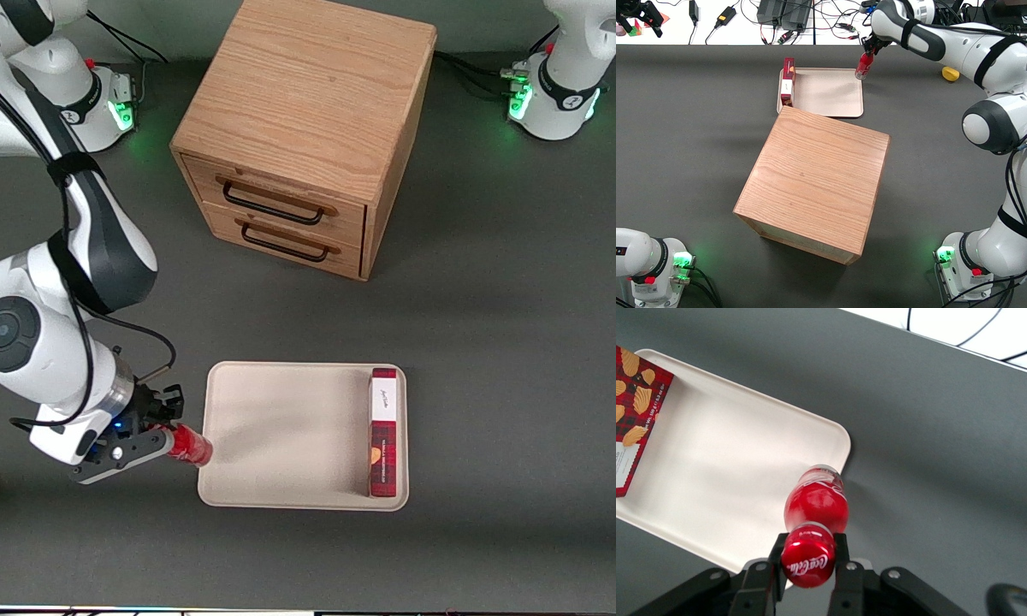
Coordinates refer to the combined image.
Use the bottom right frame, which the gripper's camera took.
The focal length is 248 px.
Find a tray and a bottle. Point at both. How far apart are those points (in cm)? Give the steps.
Tray: pixel (738, 474), depth: about 37.5 cm
Bottle: pixel (815, 507), depth: about 17.4 cm
Difference across the image: about 12.5 cm
Depth difference = 37.5 - 17.4 = 20.1 cm
Distance = sqrt(difference across the image^2 + depth difference^2) = sqrt(12.5^2 + 20.1^2) = 23.7 cm
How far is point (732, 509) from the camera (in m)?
0.375
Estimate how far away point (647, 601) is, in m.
0.386
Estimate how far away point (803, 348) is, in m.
0.372
